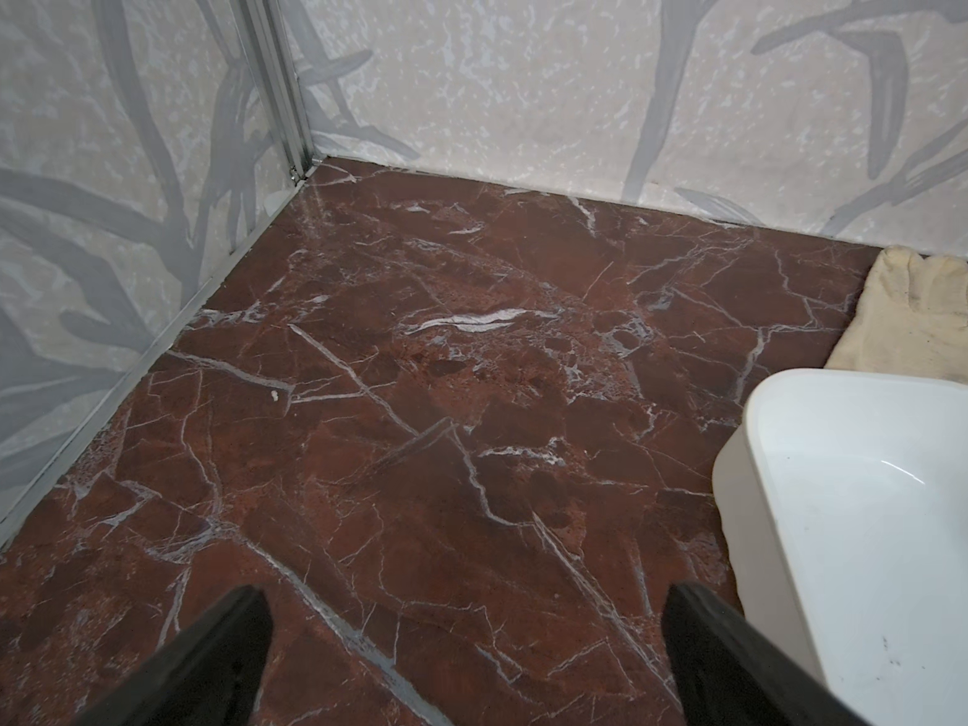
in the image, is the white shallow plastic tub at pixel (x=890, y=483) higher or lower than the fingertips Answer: In the image, the white shallow plastic tub at pixel (x=890, y=483) appears higher than the fingertips.
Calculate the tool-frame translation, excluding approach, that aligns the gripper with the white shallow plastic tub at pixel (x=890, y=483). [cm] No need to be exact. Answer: It's 26 centimetres right and 9 centimetres down in the gripper's frame.
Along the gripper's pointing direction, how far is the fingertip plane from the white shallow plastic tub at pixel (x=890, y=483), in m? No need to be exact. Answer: Around 0.14 metres forward.
